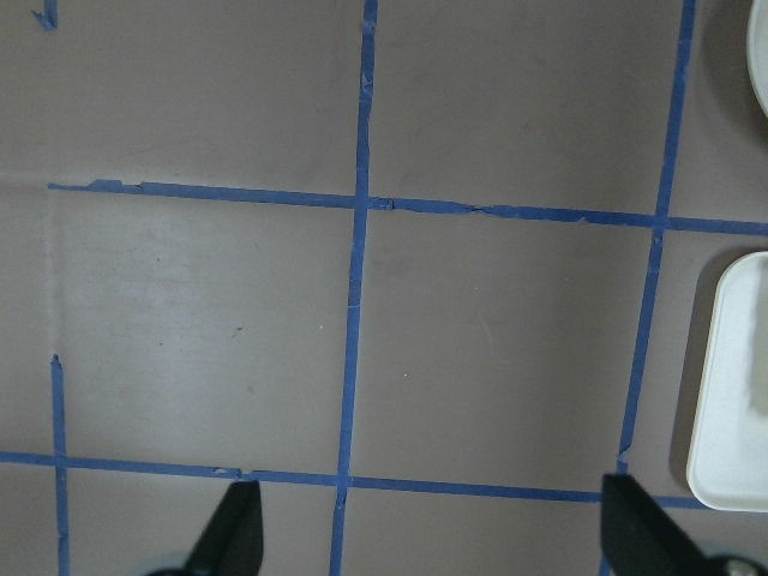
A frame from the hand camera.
### how far sideways is the plate at (729, 441) from the tool tip
In centimetres, please. Roughly is fine. Number only. Count left as positive.
-28

### what's the forward distance to the plate at (729, 441) from the fingertips along the gripper's axis
In centimetres, please. Roughly is fine. Number only.
30

